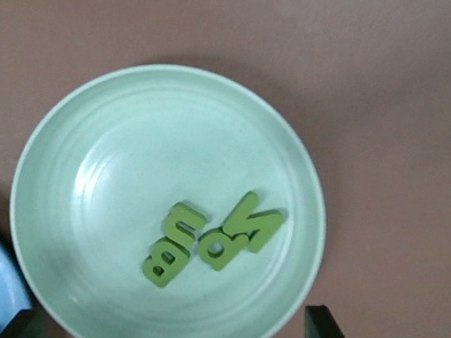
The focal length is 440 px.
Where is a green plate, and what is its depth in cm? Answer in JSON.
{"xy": [102, 174], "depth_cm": 29.8}
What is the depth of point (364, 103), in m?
0.28
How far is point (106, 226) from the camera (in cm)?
30.4
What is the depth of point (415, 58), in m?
0.27
